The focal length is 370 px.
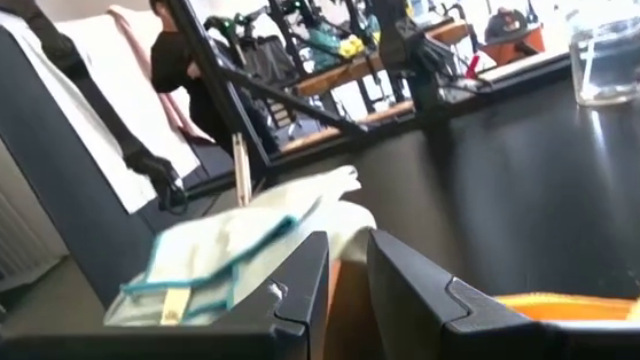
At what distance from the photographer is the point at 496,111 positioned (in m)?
0.616

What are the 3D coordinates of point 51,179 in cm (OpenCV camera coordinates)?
(-154.7, -0.3, 213.1)

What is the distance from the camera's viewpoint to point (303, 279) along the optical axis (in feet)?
0.240

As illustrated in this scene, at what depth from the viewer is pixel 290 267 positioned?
7.9 cm

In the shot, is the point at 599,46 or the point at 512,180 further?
the point at 599,46

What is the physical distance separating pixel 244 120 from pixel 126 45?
3.119 m

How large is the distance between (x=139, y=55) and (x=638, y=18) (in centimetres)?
359.7

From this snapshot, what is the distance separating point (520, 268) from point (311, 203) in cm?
18.3

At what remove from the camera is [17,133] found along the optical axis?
2.038 meters

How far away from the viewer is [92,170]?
8.237ft

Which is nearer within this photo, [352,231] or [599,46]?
[352,231]

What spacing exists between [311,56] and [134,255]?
185.9 centimetres

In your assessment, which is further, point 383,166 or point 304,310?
point 383,166

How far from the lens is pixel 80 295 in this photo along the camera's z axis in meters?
2.952

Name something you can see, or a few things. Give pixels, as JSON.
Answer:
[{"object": "clear spray bottle", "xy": [608, 57]}]

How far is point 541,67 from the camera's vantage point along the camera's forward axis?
0.663 m

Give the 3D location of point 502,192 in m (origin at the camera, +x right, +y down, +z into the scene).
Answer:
(0.203, 0.013, 0.413)

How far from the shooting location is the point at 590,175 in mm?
376
